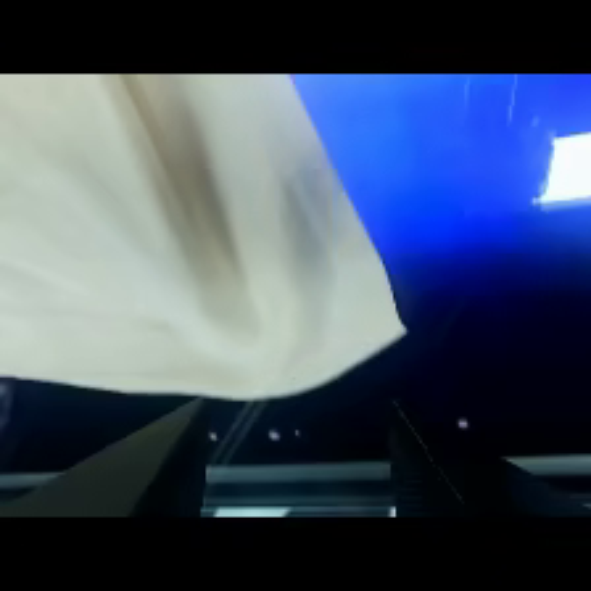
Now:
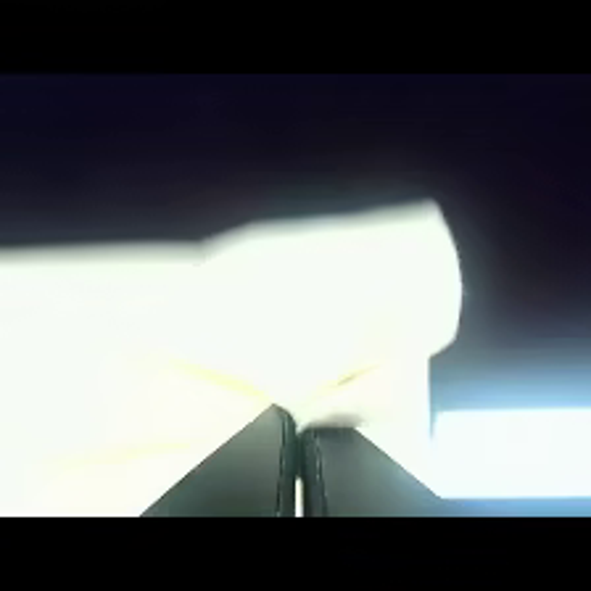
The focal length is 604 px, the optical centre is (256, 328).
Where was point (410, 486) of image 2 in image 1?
on the gripper
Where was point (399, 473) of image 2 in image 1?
on the gripper
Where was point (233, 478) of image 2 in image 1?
on the gripper
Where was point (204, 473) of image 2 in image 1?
on the gripper
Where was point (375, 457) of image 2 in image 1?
on the gripper
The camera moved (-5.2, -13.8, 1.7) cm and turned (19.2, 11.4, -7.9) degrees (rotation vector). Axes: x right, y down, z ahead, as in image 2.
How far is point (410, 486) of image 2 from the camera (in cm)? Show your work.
Same point in image 1: it moves with the camera, so can't triangulate
Estimated depth ≈ 11.2 cm
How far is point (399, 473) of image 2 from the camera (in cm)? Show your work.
Same point in image 1: it moves with the camera, so can't triangulate
Estimated depth ≈ 11.8 cm
